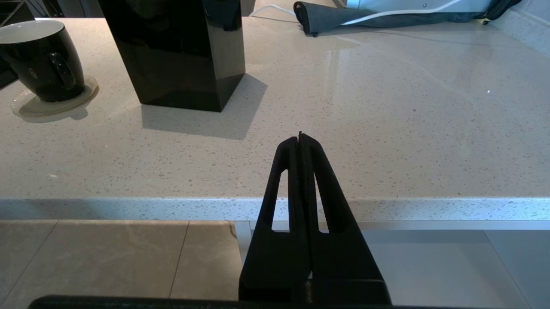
### Taking 0.5 m as the threshold, is point column 180, row 128 beyond it from the camera? (Y/N)
N

### Find the depth of the black cup @ column 41, row 60. (in m)
approx. 0.370 m

### Which is further off, point column 214, row 119 or point column 330, row 64?
point column 330, row 64

